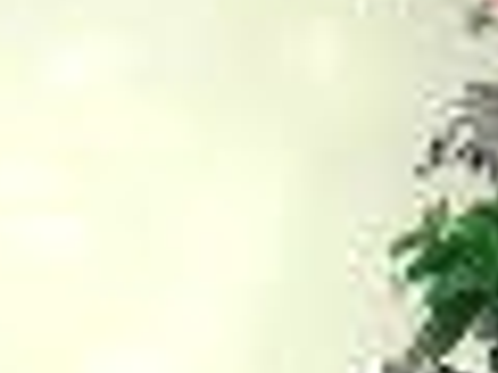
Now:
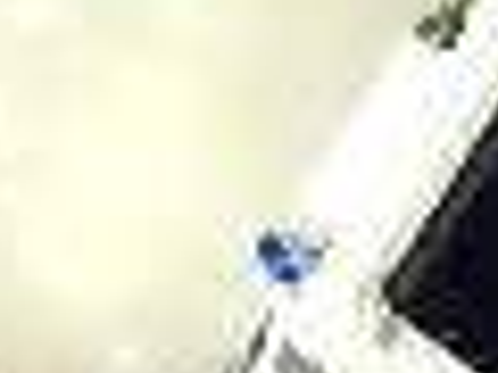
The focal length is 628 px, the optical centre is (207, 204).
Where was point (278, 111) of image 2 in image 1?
[290, 330]
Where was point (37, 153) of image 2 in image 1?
[59, 370]
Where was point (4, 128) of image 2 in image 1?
[28, 344]
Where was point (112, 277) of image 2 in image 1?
out of view
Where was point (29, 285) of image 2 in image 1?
out of view
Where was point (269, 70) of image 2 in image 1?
[280, 290]
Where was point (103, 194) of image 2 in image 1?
out of view
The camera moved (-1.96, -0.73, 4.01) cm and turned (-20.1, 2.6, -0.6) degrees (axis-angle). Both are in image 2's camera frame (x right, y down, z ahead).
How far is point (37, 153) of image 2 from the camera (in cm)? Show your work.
Match in image 1: (59, 370)
Lens distortion: small
Without the rotation = (59, 370) rotated by (20.1, -2.6, 0.6) degrees = (33, 145)
Parallax in y = 145 - 153 = -8 px, too small to triangulate
Depth by eye ≈ 115.7 cm
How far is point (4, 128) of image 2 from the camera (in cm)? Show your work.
Match in image 1: (28, 344)
Lens distortion: too large to triangulate
Depth by eye ≈ 114.3 cm
